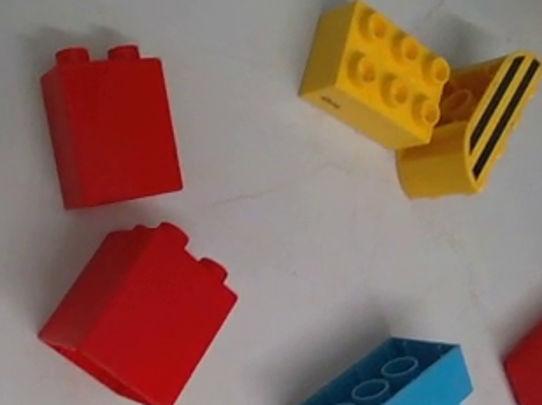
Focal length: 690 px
Does the yellow brick @ 372,76 measure narrower than 1.7 centimetres? Answer yes or no.
no

left or right: which way must the yellow brick @ 372,76 shift to be centred horizontally in the frame?
left

